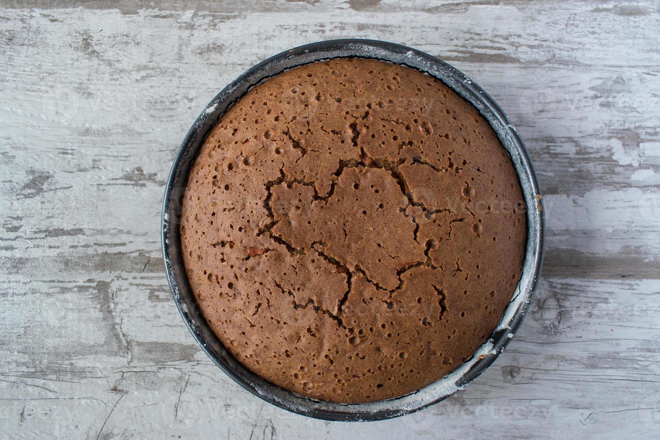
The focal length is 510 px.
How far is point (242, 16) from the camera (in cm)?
43.3
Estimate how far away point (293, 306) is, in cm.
31.0
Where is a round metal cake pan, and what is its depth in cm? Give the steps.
Pixel: (188, 295)
Endpoints: (349, 39), (354, 420)
Size in pixels = √((354 − 349)² + (420 − 39)²) = 381 px
True size ≈ 26.0 cm
Depth = focal length × true size ÷ size in pixels = 510 × 26.0 ÷ 381 = 34.8 cm
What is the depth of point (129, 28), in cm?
43.6
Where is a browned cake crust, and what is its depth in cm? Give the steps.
Pixel: (352, 230)
Endpoints: (189, 180), (516, 278)
Size in pixels = √((516 − 189)² + (278 − 180)²) = 341 px
True size ≈ 21.3 cm
Depth = focal length × true size ÷ size in pixels = 510 × 21.3 ÷ 341 = 31.9 cm
